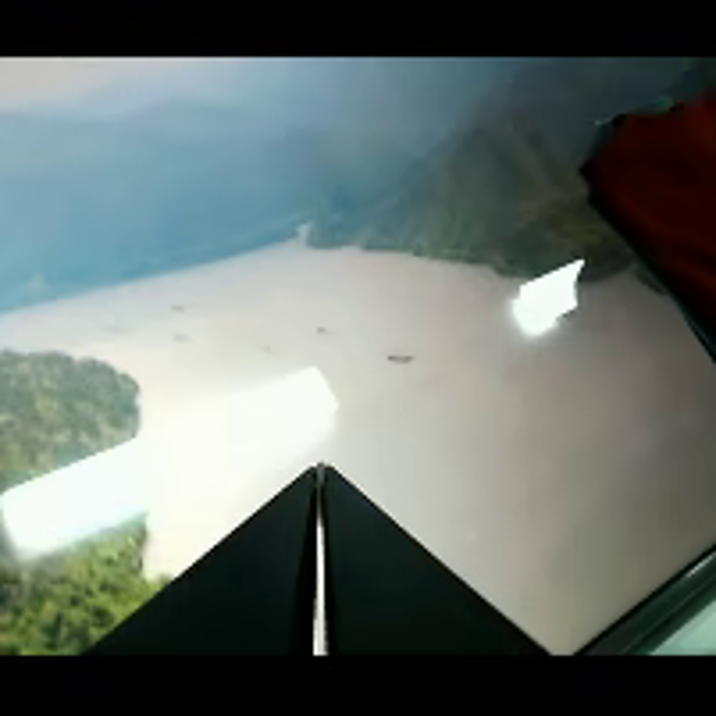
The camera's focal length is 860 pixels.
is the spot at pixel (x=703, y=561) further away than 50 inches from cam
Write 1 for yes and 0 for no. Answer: 0
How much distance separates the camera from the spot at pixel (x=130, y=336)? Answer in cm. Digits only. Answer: 57.4
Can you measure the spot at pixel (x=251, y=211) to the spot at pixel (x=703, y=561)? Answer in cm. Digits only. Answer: 45.1
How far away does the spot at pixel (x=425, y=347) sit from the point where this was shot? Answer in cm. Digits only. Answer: 66.8
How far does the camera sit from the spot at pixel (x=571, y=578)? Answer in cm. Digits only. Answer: 63.7
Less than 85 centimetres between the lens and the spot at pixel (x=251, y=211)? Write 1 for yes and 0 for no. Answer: 1
